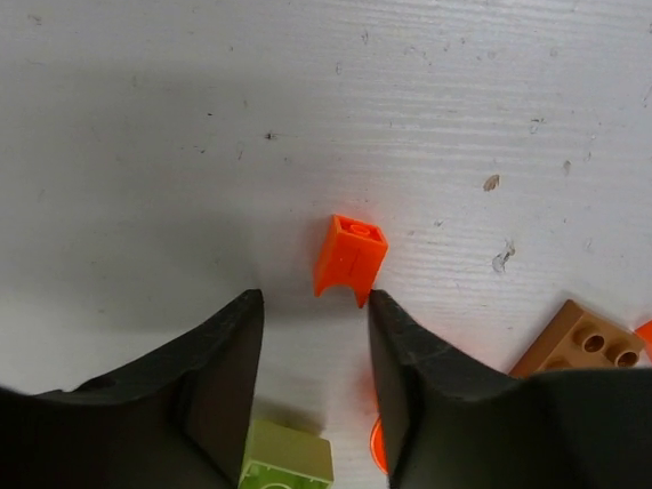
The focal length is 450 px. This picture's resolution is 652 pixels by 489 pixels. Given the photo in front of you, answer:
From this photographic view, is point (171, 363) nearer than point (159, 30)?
Yes

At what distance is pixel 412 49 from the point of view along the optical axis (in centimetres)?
12.5

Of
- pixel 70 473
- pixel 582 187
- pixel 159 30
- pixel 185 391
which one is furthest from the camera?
pixel 582 187

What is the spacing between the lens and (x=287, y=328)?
6.14 inches

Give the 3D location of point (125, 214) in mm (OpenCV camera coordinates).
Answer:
(-62, -9, 137)

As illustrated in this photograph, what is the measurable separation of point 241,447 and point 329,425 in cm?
6.9

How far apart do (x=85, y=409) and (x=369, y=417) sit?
0.145 metres

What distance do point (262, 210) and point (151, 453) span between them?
89 millimetres

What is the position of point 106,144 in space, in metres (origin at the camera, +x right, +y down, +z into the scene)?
(-0.063, -0.029, 0.129)

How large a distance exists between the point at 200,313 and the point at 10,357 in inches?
2.67

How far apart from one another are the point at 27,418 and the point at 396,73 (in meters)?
0.118

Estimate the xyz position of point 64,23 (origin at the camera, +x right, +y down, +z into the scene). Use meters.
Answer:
(-0.068, -0.058, 0.117)

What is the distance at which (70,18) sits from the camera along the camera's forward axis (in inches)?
4.60

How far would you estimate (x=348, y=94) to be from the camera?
128mm

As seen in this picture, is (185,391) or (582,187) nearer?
(185,391)

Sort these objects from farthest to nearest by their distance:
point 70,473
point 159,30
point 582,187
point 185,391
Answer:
point 582,187
point 159,30
point 185,391
point 70,473

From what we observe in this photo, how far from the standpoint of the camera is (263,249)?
0.473ft

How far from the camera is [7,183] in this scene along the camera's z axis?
0.131 meters

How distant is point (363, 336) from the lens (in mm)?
159

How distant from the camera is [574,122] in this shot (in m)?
0.135

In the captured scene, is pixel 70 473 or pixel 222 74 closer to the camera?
pixel 70 473

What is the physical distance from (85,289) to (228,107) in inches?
3.00

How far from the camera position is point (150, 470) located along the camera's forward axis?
0.200 feet
